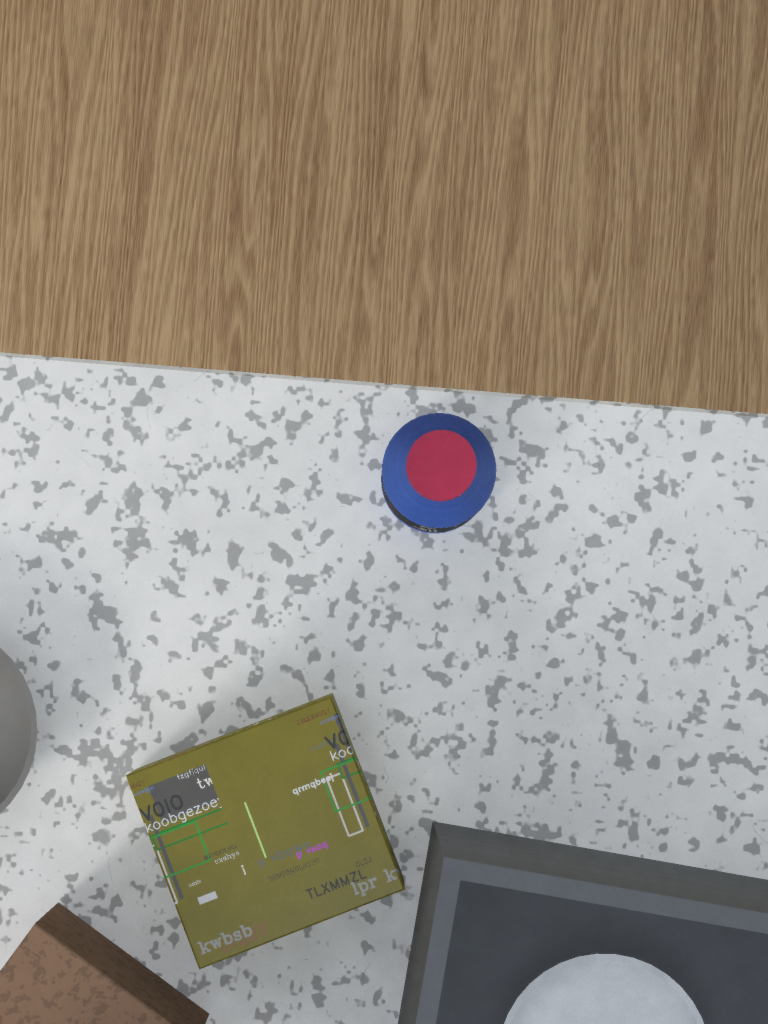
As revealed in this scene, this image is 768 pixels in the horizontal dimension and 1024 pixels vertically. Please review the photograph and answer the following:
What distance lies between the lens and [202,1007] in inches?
43.39

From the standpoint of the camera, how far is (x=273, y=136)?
69.40 inches

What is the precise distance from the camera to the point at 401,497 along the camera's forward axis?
3.381 ft

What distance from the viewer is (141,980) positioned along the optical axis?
1.07 metres

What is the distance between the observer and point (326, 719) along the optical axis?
1056 mm

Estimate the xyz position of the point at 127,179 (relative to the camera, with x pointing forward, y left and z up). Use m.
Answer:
(1.761, 0.192, 0.249)

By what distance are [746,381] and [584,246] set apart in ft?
0.52

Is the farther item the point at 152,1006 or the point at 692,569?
the point at 692,569

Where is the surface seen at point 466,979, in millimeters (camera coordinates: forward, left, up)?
(1101, -39, -219)

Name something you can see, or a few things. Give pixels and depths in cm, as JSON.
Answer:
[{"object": "box", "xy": [266, 831], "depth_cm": 105.4}]

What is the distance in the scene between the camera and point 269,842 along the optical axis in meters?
1.05

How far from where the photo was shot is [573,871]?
0.97 metres

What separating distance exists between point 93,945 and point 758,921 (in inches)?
12.24

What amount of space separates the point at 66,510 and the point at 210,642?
92mm

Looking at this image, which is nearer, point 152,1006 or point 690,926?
point 152,1006

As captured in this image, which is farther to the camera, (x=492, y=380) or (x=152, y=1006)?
(x=492, y=380)

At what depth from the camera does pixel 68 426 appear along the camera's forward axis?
1115 mm

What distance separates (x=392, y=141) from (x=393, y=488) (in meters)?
0.78
